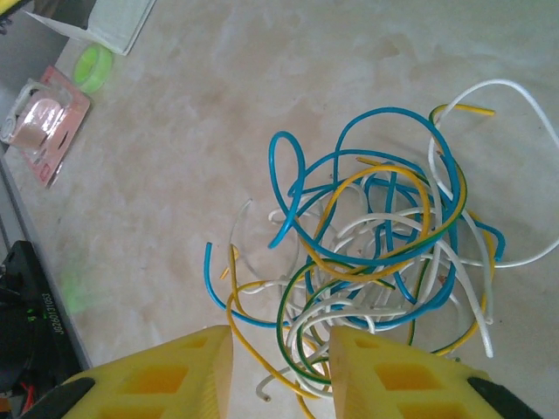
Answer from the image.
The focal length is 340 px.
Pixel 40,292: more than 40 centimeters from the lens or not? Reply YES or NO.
NO

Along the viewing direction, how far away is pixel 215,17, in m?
0.246 meters

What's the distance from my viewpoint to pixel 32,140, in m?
0.333 meters

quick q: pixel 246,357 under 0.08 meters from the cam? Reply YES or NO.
NO

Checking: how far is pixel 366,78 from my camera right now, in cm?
16.9 centimeters

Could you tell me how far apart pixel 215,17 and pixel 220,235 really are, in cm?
16.2 centimeters

